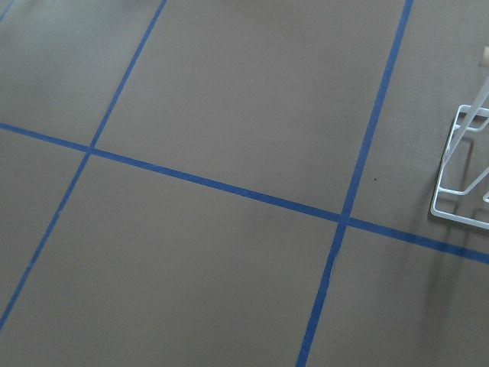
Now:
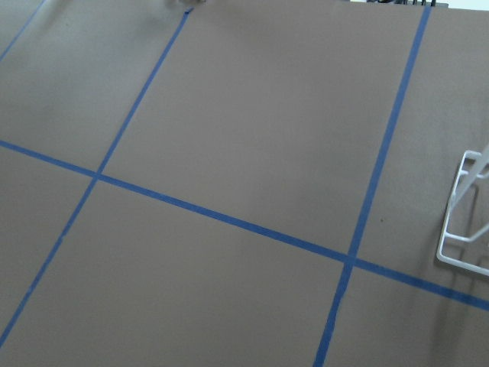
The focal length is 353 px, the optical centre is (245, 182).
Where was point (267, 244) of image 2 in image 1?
[261, 208]
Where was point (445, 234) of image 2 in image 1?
[438, 189]
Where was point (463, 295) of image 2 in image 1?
[457, 248]
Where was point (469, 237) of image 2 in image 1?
[463, 190]
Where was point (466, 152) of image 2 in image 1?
[461, 106]
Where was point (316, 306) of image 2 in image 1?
[311, 266]
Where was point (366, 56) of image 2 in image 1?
[357, 14]
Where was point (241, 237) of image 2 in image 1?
[235, 203]
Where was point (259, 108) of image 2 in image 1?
[249, 74]
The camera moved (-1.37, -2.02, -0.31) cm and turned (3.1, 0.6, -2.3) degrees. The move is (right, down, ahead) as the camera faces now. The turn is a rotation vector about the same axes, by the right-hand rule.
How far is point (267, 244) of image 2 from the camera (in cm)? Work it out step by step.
Match in image 1: (261, 208)
Lens distortion: small
With the camera's turn undone = (261, 208) rotated by (-3.1, -0.6, 2.3) degrees = (256, 228)
Parallax in y = 228 - 244 = -16 px
Pixels from centre = 228 - 182 = 46 px
Depth = (focal length * move down - pixels from centre * move ahead) / parallax = (353 * (-2.02) - 46 * (-0.31)) / (-16) = (-713.06 - (-14.26)) / (-16) = -698.8 / (-16) = 43.7 cm
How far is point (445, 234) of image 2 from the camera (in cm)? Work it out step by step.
Match in image 1: (438, 189)
Lens distortion: small
With the camera's turn undone = (438, 189) rotated by (-3.1, -0.6, 2.3) degrees = (433, 216)
Parallax in y = 216 - 234 = -18 px
Pixels from centre = 216 - 182 = 34 px
Depth = (focal length * move down - pixels from centre * move ahead) / parallax = (353 * (-2.02) - 34 * (-0.31)) / (-18) = (-713.06 - (-10.54)) / (-18) = -702.52 / (-18) = 39.0 cm
